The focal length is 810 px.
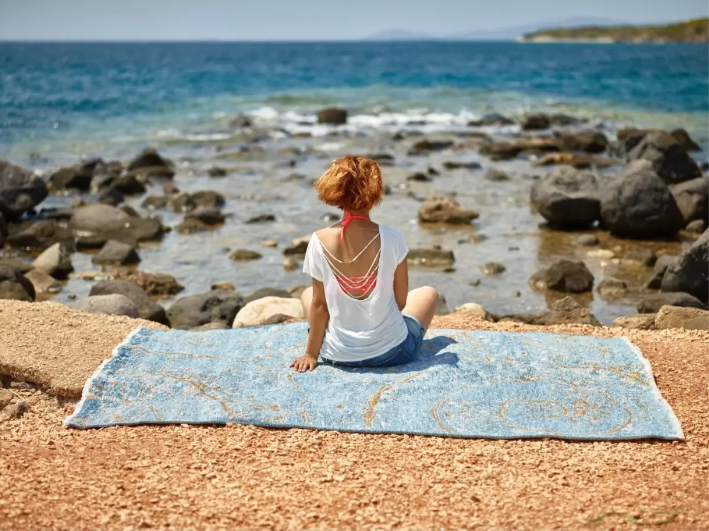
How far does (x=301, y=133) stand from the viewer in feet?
89.9

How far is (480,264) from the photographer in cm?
1164

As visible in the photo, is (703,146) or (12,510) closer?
(12,510)

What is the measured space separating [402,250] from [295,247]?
21.9 feet

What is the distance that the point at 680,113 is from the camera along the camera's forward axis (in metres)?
30.5

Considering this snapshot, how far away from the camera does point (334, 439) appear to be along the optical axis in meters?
4.85

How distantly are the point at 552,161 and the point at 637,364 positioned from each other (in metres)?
15.9

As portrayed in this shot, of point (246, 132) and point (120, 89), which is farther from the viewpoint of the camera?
point (120, 89)

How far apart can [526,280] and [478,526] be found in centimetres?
725

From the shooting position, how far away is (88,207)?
14336 mm

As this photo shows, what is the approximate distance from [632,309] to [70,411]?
6.68m

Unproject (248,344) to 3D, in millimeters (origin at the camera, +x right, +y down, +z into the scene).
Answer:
(-811, 603, 6172)

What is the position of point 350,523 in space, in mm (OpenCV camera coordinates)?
(-22, 1260, 3953)

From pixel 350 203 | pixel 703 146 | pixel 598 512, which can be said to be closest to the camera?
pixel 598 512

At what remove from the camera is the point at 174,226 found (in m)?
14.2

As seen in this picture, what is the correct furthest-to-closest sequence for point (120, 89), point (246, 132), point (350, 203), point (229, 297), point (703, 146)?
1. point (120, 89)
2. point (246, 132)
3. point (703, 146)
4. point (229, 297)
5. point (350, 203)

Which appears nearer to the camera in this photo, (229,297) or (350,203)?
(350,203)

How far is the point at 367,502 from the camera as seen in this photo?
4.14 metres

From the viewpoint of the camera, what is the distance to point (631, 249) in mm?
12008

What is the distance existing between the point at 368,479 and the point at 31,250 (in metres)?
10.2

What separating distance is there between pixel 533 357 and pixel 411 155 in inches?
680

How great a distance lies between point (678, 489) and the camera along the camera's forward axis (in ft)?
14.0

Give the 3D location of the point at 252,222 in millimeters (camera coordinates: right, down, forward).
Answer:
(-1814, -763, 14367)
